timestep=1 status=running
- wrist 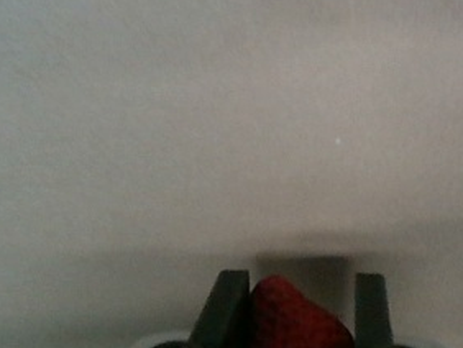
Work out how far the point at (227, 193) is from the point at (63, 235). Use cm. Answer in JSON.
{"estimate_cm": 4.4}
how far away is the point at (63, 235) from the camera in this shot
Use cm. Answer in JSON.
{"estimate_cm": 17.3}
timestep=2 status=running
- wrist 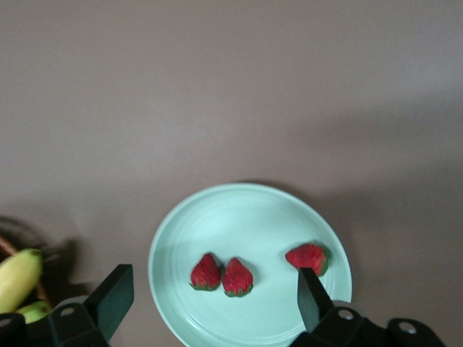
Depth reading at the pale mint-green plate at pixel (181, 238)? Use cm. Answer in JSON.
{"estimate_cm": 30.1}
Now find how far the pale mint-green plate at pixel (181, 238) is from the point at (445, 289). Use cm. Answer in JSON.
{"estimate_cm": 26.3}
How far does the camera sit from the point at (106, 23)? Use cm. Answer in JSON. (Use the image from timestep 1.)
{"estimate_cm": 15.0}
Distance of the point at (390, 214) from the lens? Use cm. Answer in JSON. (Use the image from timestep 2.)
{"estimate_cm": 26.3}
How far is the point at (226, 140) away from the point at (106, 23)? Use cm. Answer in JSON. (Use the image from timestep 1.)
{"estimate_cm": 3.9}
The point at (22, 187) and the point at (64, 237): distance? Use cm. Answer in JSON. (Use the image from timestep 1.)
{"estimate_cm": 1.6}
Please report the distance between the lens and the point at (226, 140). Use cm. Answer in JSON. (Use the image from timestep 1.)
{"estimate_cm": 15.6}
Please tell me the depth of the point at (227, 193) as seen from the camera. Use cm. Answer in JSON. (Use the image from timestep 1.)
{"estimate_cm": 16.1}
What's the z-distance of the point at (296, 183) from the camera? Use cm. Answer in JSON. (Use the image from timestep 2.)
{"estimate_cm": 27.5}
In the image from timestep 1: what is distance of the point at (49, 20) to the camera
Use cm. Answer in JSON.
{"estimate_cm": 15.2}
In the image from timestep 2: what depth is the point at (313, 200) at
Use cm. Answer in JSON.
{"estimate_cm": 27.5}
